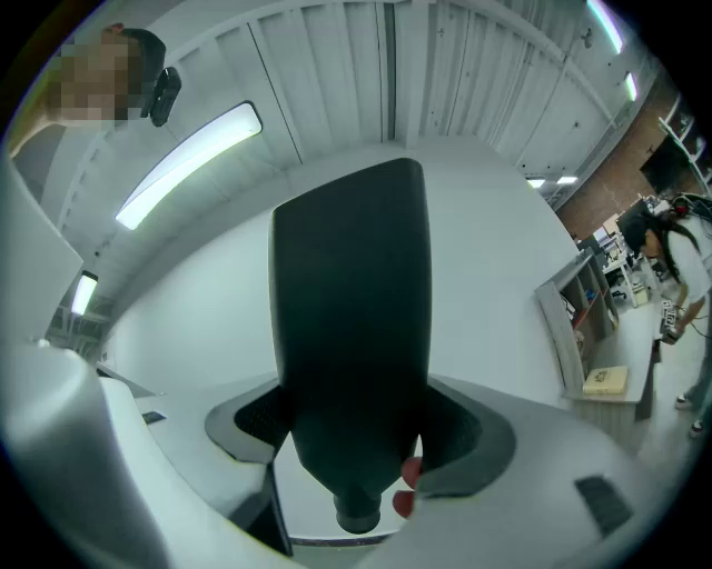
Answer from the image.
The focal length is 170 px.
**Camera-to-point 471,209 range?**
Point 471,209 sits about 0.894 m away.

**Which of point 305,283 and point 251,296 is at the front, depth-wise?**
Point 305,283 is nearer the lens.

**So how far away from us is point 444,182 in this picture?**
Approximately 0.980 m.

